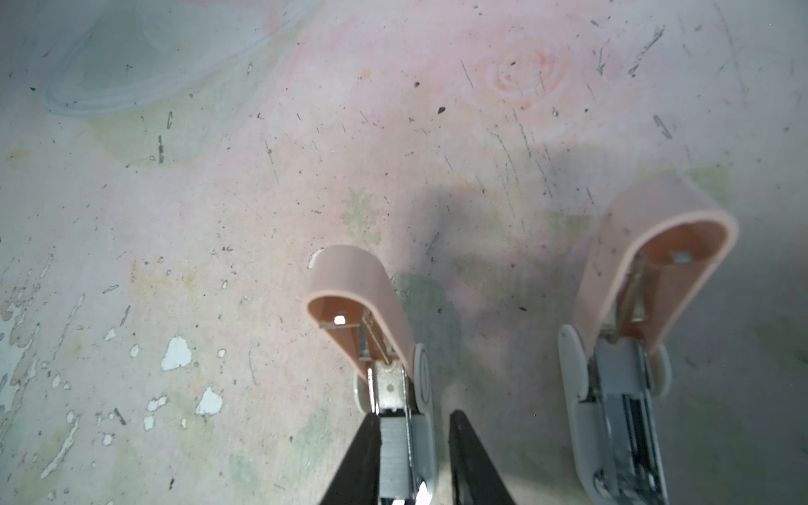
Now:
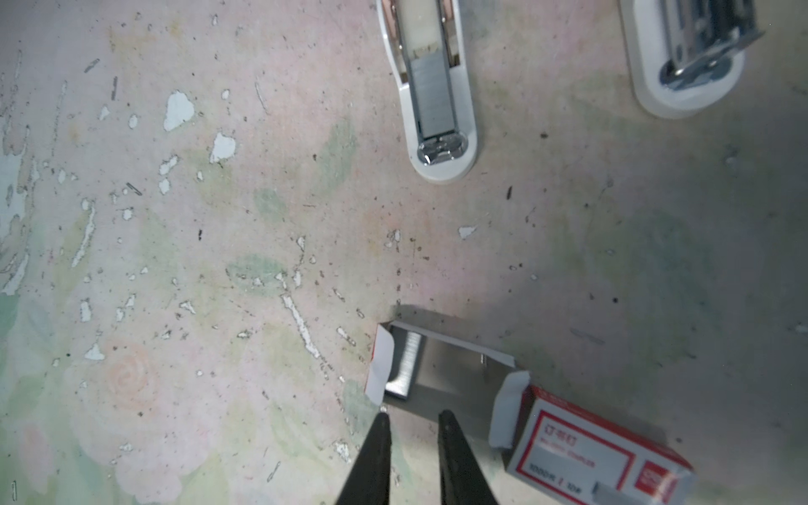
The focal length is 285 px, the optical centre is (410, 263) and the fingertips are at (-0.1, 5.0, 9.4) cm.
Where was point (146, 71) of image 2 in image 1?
[156, 309]
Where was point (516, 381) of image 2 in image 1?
out of view
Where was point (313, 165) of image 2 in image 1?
[288, 446]
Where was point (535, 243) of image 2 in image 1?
out of view
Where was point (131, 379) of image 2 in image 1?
out of view
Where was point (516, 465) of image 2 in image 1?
out of view
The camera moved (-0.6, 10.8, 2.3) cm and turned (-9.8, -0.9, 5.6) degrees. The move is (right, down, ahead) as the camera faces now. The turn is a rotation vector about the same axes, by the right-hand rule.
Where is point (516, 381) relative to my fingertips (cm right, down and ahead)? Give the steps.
Match in image 1: out of view, so can't triangulate
Depth ≈ 10.2 cm
Right of the camera ≈ 3.8 cm
Down from the camera ≈ 3.9 cm
Offset = (right, down, depth) − fingertips = (3.8, 3.9, 10.2) − (-0.1, 5.0, 9.4) = (3.9, -1.1, 0.8) cm
Would closing now pinch that exact spot? maybe
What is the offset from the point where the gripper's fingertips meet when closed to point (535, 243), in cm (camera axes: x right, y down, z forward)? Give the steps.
Match in image 1: out of view, so can't triangulate
Depth ≈ 11.1 cm
Right of the camera = (x − centre x) × depth / focal length = (535 − 410) × 11.1 / 285 = 4.9 cm
Down from the camera = (y − centre y) × depth / focal length = (243 − 263) × 11.1 / 285 = -0.8 cm
Offset = (right, down, depth) − fingertips = (4.9, -0.8, 11.1) − (-0.1, 5.0, 9.4) = (5.0, -5.8, 1.7) cm
Would closing now pinch that exact spot? no
